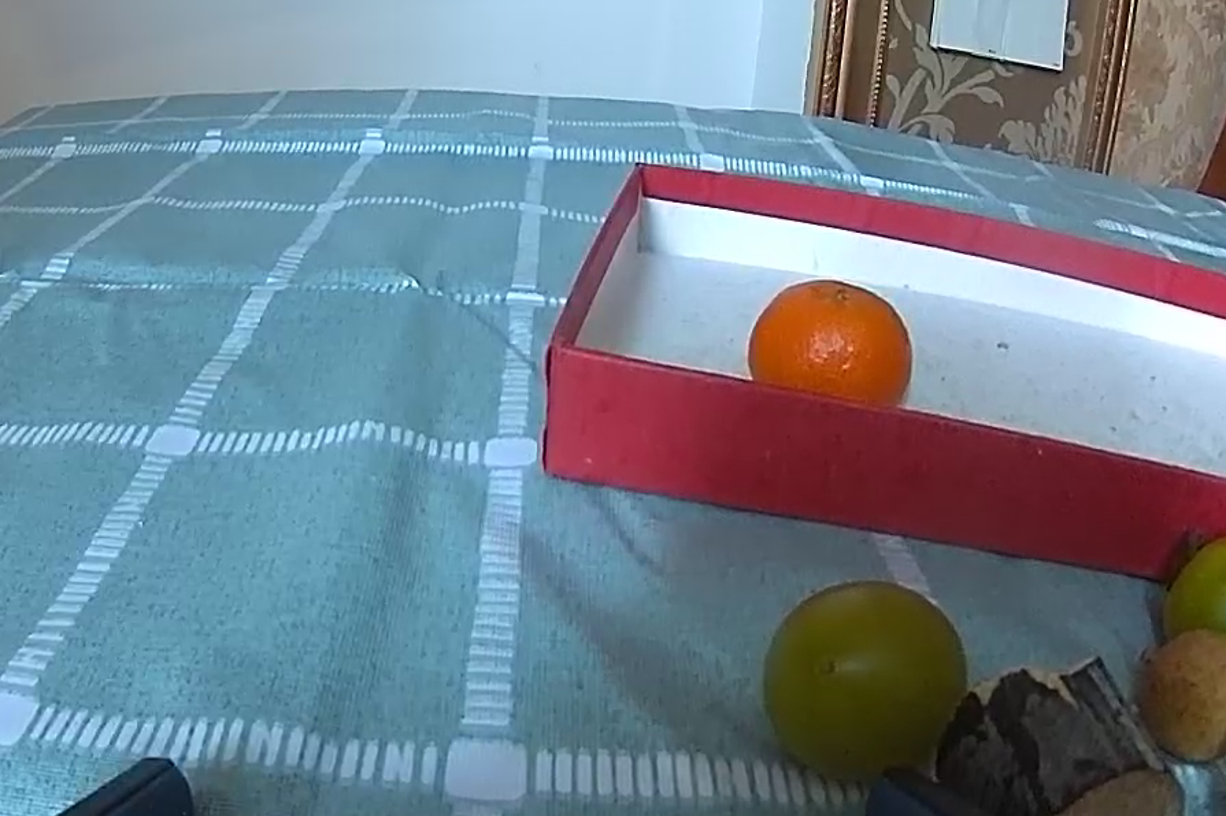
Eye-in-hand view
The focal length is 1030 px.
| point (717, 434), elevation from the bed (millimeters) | 20 |
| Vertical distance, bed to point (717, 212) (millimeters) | 19 |
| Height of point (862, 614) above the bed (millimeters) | 30 |
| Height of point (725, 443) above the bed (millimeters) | 18 |
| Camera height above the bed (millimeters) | 129 |
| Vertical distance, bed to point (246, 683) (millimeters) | 0 |
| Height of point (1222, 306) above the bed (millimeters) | 24 |
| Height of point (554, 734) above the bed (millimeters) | 0 |
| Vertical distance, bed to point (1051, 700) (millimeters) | 31 |
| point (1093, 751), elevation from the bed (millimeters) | 31 |
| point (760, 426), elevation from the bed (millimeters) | 24 |
